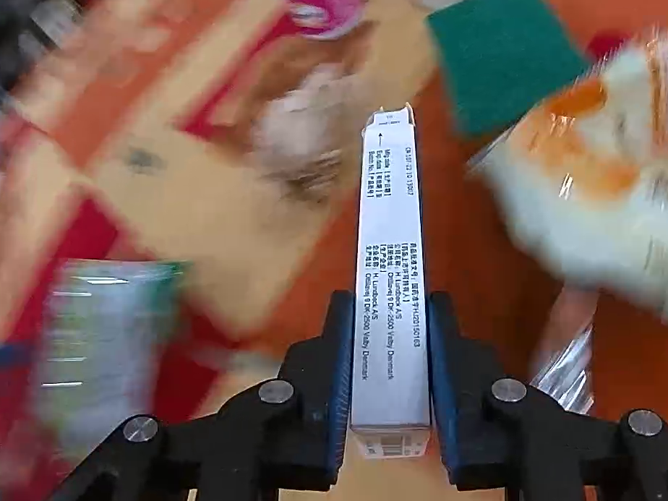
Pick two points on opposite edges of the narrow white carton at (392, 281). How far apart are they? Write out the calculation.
True size ~ 1.8 cm
Endpoints: (355, 282), (425, 281)
Apparent size = sqrt((425 - 355)**2 + (282 - 281)**2) = 70 px
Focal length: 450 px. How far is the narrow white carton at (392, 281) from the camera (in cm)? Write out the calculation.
Distance = focal length * true size / apparent size = 450 * 1.8 / 70 = 11.6 cm
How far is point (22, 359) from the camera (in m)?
0.258
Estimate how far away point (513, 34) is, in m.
0.203
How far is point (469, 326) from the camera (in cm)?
16.2
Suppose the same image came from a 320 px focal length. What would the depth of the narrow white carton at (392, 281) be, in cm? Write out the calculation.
Distance = focal length * true size / apparent size = 320 * 1.8 / 70 = 8.2 cm
